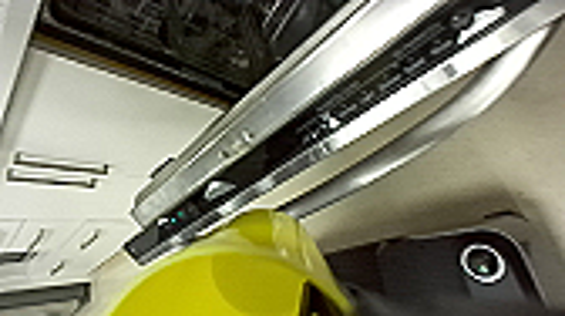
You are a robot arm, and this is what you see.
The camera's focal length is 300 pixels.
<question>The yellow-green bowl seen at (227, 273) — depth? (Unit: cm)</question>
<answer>14.0 cm</answer>
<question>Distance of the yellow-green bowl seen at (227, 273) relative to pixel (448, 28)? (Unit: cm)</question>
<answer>20.9 cm</answer>
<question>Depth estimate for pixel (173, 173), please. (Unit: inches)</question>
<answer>16.2 in</answer>
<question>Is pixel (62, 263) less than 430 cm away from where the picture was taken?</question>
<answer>Yes</answer>
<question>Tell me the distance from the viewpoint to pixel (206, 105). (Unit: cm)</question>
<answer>82.3 cm</answer>
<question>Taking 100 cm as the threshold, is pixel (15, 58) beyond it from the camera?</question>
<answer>No</answer>
